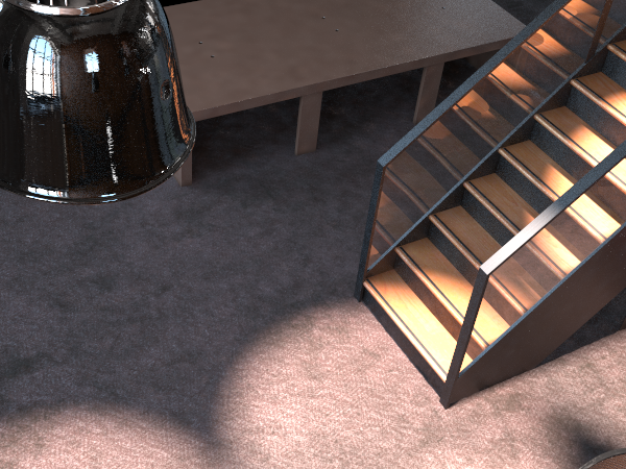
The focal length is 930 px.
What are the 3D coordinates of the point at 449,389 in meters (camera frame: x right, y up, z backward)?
(0.91, -1.04, -6.18)

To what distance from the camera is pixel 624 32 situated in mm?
6620

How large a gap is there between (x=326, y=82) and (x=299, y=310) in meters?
2.14

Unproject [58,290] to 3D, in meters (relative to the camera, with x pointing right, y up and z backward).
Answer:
(-1.88, -0.41, -6.80)

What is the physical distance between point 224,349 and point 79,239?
1.61 m

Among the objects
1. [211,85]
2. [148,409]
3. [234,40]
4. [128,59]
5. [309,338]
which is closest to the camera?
[128,59]

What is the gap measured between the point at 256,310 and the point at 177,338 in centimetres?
63

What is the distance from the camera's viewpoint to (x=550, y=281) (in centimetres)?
598

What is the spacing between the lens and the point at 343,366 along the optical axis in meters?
6.50

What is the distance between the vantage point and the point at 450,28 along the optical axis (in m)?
8.80

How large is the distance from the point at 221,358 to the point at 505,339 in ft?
6.40

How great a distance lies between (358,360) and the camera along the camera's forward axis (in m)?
6.56

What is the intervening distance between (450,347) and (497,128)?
158cm

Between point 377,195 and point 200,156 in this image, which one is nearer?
point 377,195

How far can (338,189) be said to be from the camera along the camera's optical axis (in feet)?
26.3

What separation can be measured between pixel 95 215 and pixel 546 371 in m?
3.71

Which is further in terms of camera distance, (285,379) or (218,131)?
(218,131)

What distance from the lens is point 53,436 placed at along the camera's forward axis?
5.83 metres

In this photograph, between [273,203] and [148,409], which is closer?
[148,409]

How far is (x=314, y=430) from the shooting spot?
605 centimetres

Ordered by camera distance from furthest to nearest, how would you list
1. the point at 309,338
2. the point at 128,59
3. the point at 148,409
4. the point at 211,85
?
the point at 211,85 > the point at 309,338 > the point at 148,409 > the point at 128,59

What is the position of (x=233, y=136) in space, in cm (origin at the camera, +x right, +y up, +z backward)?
(-73, 89, -845)

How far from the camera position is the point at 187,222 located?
295 inches
